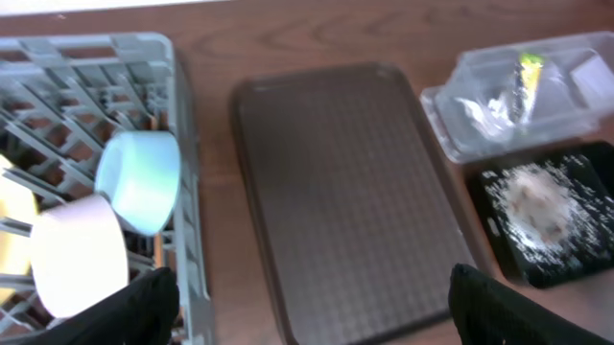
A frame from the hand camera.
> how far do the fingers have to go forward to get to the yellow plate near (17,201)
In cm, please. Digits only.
23.8
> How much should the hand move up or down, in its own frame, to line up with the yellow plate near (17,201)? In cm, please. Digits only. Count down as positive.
11.7
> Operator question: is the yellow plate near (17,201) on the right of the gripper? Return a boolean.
false
